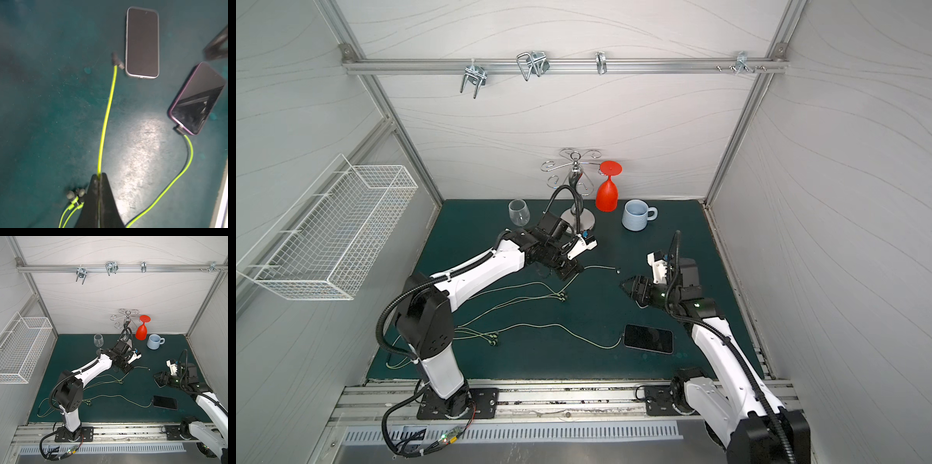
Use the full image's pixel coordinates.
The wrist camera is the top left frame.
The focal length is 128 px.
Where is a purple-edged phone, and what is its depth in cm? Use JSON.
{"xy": [198, 99], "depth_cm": 27.3}
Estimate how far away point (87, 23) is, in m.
0.271
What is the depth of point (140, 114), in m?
0.256
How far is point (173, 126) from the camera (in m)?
0.262
